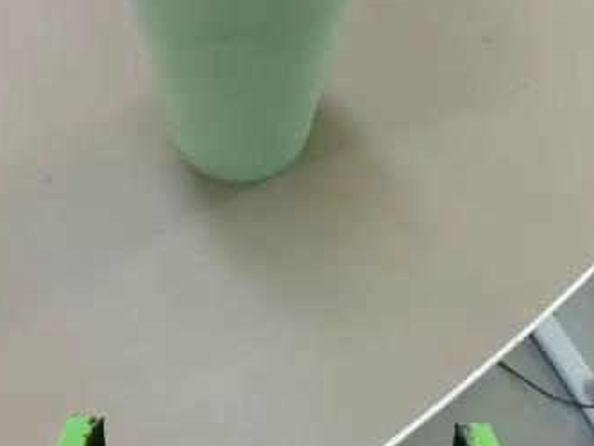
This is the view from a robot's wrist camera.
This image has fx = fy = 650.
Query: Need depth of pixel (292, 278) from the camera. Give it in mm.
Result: About 268 millimetres
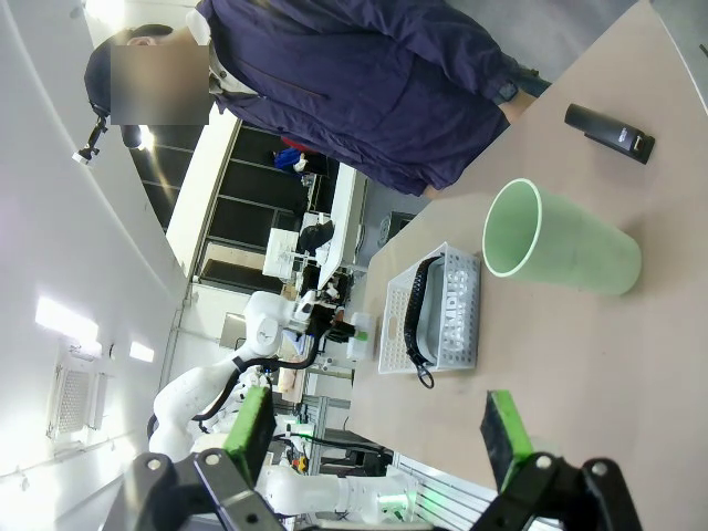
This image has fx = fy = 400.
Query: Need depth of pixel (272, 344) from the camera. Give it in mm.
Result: About 1100 millimetres
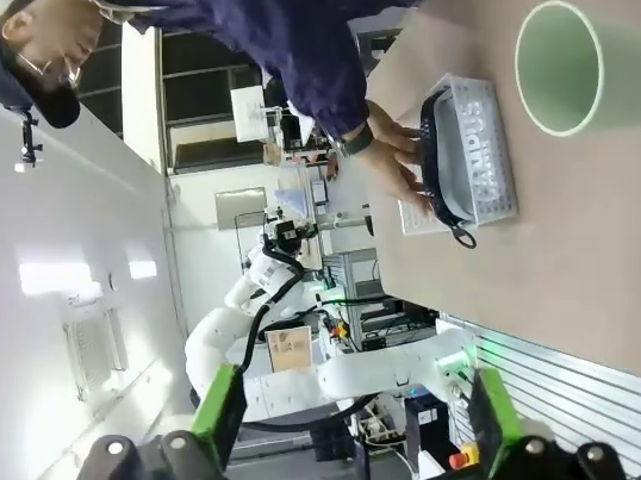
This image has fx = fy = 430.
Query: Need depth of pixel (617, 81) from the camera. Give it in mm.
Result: About 190 millimetres
